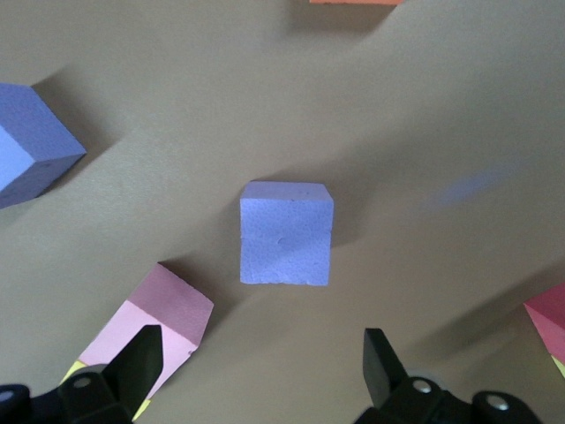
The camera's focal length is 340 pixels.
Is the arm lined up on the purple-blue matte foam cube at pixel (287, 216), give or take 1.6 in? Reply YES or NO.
NO
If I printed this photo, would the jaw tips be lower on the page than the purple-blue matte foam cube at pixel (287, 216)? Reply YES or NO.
YES
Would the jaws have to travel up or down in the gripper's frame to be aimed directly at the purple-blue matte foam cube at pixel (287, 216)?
Up
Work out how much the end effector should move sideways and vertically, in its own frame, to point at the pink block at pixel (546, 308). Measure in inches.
Right: 9.1 in / down: 1.1 in
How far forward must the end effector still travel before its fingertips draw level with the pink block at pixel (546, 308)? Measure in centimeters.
About 12.2 cm
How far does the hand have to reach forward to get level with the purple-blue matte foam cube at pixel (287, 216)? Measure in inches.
About 2.2 in
